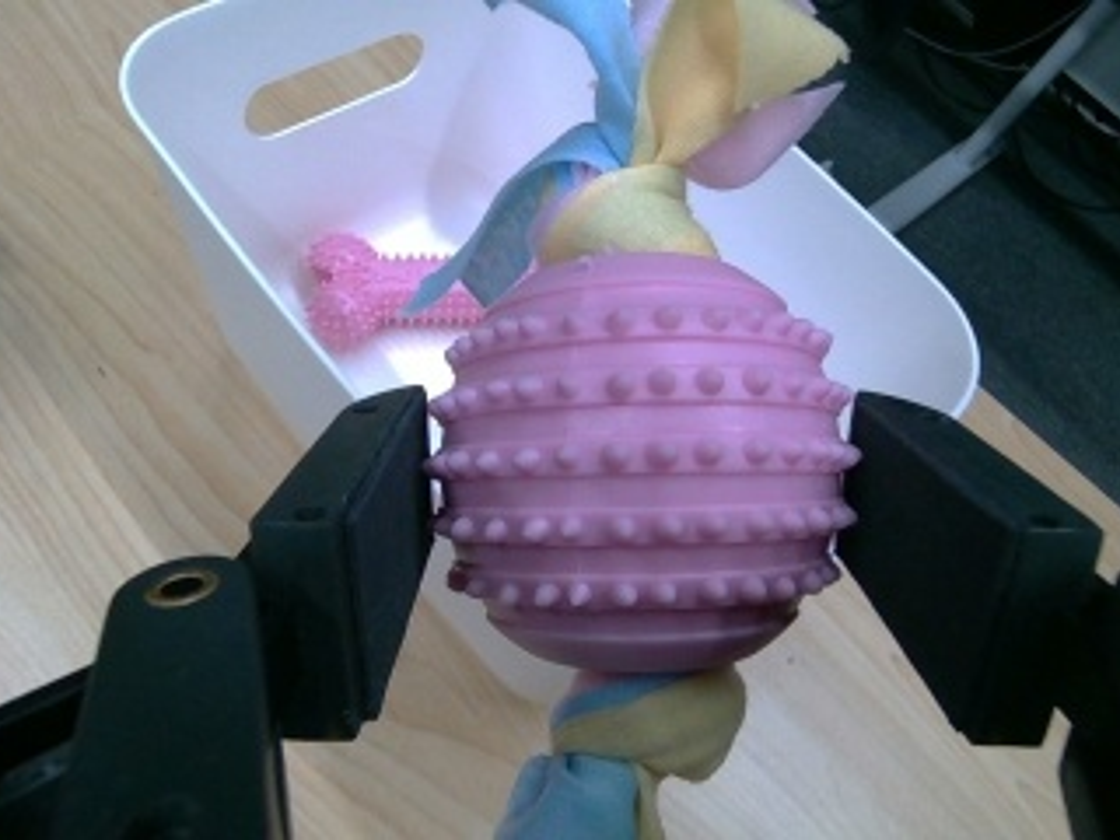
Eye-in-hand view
In camera coordinates, the white plastic bin has a depth of 36.5 centimetres.
The pink studded ball is approximately 5.0 centimetres in width.
Relative to the camera, the pink studded ball sits at a depth of 7.8 centimetres.
